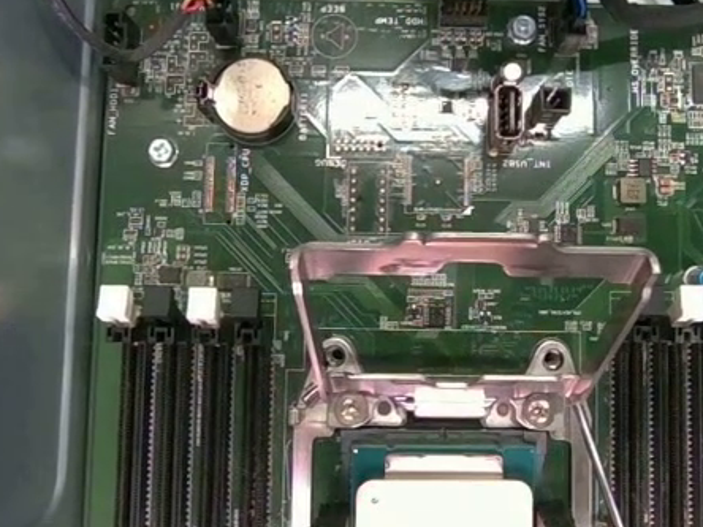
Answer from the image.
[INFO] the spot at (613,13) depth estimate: 147 millimetres
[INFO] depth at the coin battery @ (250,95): 165 millimetres
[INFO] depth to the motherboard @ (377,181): 167 millimetres
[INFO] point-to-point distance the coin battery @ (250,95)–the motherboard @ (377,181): 39 millimetres
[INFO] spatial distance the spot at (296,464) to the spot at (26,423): 62 millimetres
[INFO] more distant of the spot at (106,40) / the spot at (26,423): the spot at (106,40)
